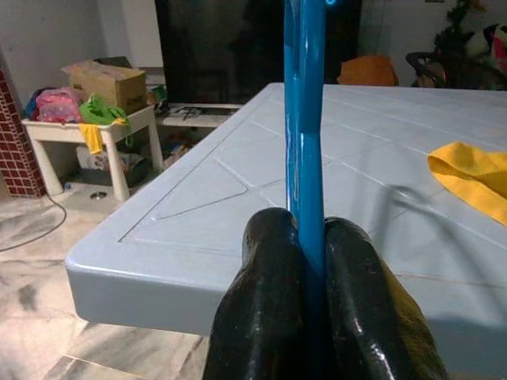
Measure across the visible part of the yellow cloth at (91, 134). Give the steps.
True size: about 14.1 cm
Edges: (87, 124), (99, 152)
Size in the image = sqrt((99 - 87)^2 + (152 - 124)^2) = 30 px
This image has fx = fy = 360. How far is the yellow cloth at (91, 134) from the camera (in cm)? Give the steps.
Distance = focal length * true size / size in the image = 360 * 14.1 / 30 = 169.2 cm
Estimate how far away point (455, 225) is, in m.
0.269
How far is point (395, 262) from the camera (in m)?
0.226
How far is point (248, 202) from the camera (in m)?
0.295
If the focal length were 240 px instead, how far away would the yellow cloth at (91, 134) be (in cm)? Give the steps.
Distance = focal length * true size / size in the image = 240 * 14.1 / 30 = 112.8 cm
